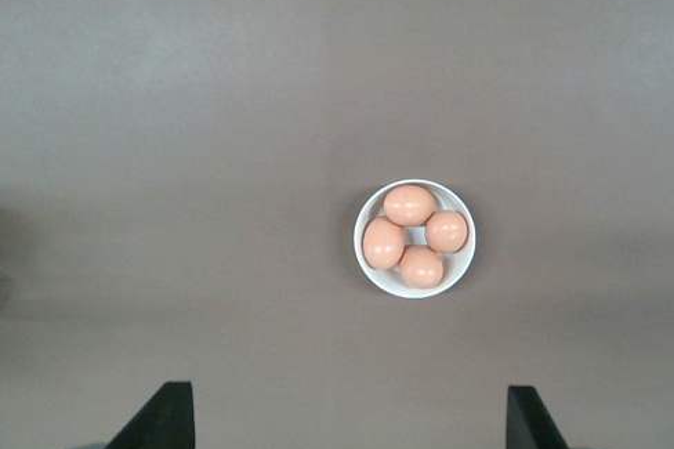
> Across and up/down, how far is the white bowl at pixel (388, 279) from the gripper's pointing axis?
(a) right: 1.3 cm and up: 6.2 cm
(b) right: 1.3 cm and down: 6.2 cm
b
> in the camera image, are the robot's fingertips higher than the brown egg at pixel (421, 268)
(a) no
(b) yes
a
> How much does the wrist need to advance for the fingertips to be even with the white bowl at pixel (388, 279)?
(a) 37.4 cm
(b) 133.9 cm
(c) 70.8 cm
a
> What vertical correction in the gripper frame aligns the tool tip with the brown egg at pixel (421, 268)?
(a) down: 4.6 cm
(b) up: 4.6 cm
a
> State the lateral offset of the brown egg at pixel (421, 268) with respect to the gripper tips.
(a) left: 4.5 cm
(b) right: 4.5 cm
b
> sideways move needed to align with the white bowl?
right: 1.3 cm
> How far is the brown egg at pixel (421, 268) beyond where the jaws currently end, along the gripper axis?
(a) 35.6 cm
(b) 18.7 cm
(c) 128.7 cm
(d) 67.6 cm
a
